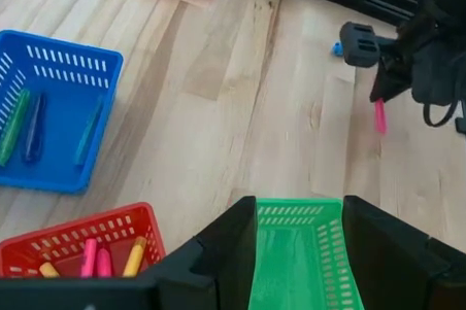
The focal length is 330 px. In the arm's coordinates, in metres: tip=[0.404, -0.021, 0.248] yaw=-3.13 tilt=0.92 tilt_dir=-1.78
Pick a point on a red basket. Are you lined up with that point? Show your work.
Red basket: pixel (78, 247)
Where the gripper would land if it went straight down: (210, 305)
Gap right in the image ≈ -0.124 m
Gap up in the image ≈ 0.041 m
Image right, in the arm's axes = (cos(yaw), sin(yaw)) = (cos(-3.13), sin(-3.13)) = (-1.000, -0.012)
Image up, in the arm's axes = (-sin(yaw), cos(yaw)) = (0.012, -1.000)
Move = gap right × image right + gap up × image up = -0.124 × (-1.000, -0.012) + 0.041 × (0.012, -1.000) = (0.124, -0.040) m
Target = tip + move = (0.404, -0.021) + (0.124, -0.040) = (0.528, -0.061) m
Length of the move = √(0.124² + (-0.040)²) = 0.130 m
Lined up (within 0.02 m)? 0.130 ≥ 0.02, so no
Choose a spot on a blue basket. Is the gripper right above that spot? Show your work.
Blue basket: pixel (27, 112)
Where the gripper would land if it went straight down: (210, 305)
Gap right in the image ≈ -0.210 m
Gap up in the image ≈ 0.176 m
Image right, in the arm's axes = (cos(yaw), sin(yaw)) = (cos(-3.13), sin(-3.13)) = (-1.000, -0.012)
Image up, in the arm's axes = (-sin(yaw), cos(yaw)) = (0.012, -1.000)
Move = gap right × image right + gap up × image up = -0.210 × (-1.000, -0.012) + 0.176 × (0.012, -1.000) = (0.212, -0.173) m
Target = tip + move = (0.404, -0.021) + (0.212, -0.173) = (0.616, -0.194) m
Length of the move = √(0.212² + (-0.173)²) = 0.274 m
Lined up (within 0.02 m)? 0.274 ≥ 0.02, so no
